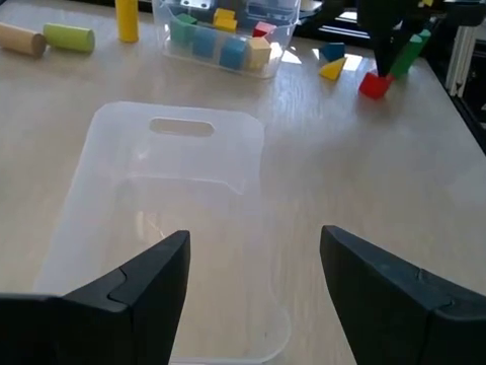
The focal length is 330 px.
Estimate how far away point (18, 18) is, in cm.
49.0
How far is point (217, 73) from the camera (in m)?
0.465
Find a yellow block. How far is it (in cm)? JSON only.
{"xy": [331, 69], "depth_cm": 48.5}
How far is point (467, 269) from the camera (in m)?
0.311
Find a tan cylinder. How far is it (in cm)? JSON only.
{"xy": [14, 39], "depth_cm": 41.8}
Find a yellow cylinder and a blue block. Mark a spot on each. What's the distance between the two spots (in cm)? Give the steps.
Yellow cylinder: at (132, 16), depth: about 46.5 cm
Blue block: at (233, 51), depth: about 44.9 cm
Gap across the image: about 15.4 cm
Depth gap = 46.5 - 44.9 = 1.6 cm
Distance = sqrt(gap across the image^2 + depth gap^2) = sqrt(15.4^2 + 1.6^2) = 15.5 cm
